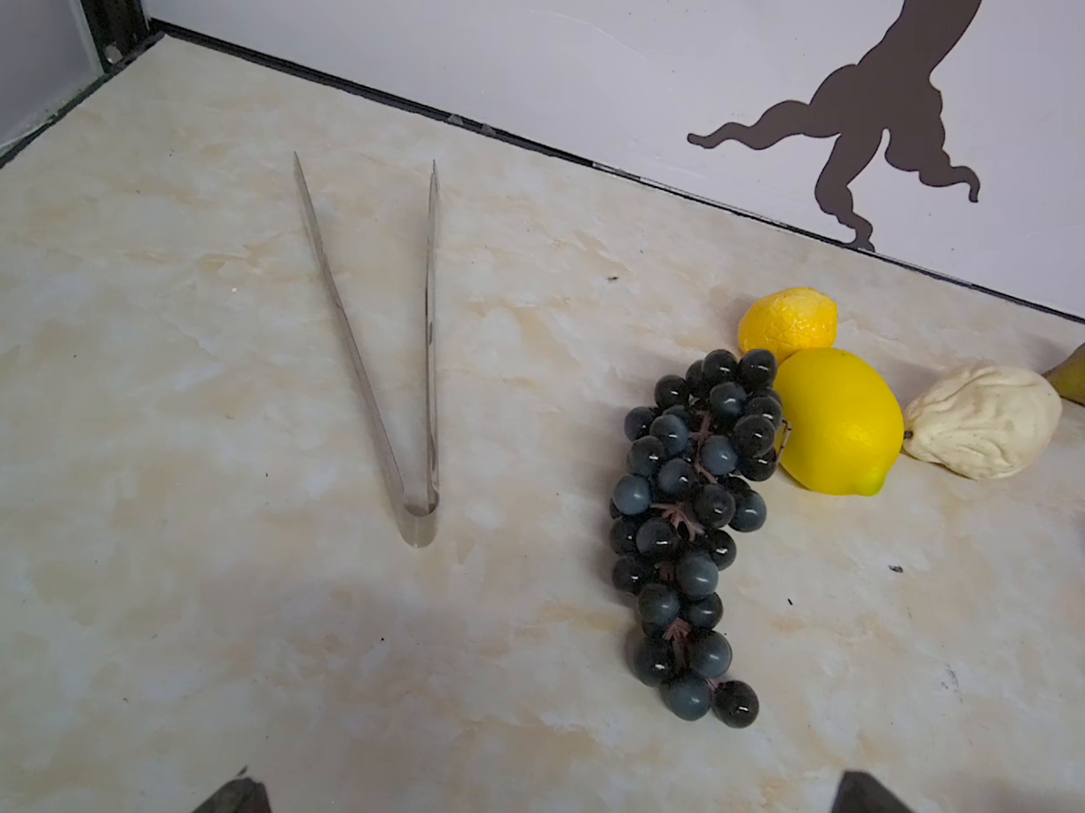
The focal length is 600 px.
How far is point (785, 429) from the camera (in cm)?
28.7
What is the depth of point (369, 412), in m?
0.300
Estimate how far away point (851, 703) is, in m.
0.275
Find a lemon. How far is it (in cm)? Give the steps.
Location: (838, 401)
Opposite edges: (833, 348), (847, 494)
Span in pixels = √((847 - 833)² + (494 - 348)²) = 147 px
Actual span ≈ 7.3 cm
Depth = focal length × actual span / span in pixels = 600 × 7.3 / 147 = 29.8 cm
